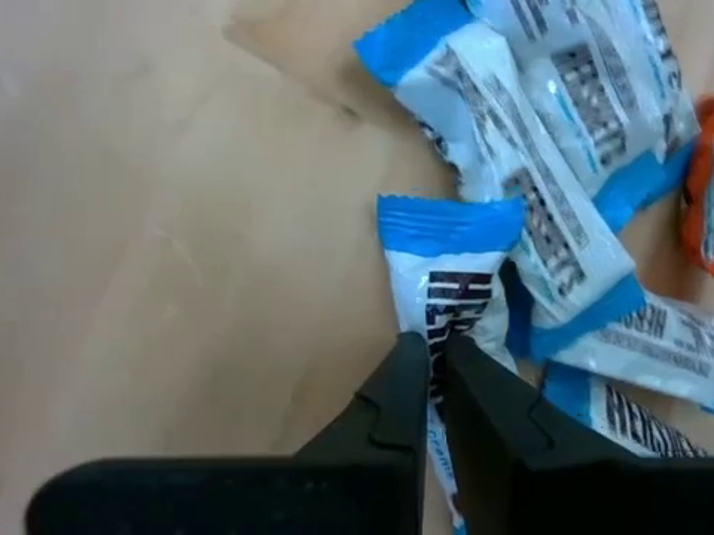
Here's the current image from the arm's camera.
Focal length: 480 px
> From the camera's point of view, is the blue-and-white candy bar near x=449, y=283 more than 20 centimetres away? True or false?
false
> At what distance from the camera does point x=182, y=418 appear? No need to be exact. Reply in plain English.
10 centimetres from the camera.
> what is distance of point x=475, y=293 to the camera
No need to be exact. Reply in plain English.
It's 10 centimetres away.
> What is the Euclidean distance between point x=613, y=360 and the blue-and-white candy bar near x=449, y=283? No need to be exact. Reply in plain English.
About 6 centimetres apart.
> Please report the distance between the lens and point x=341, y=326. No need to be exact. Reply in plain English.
About 11 centimetres from the camera.
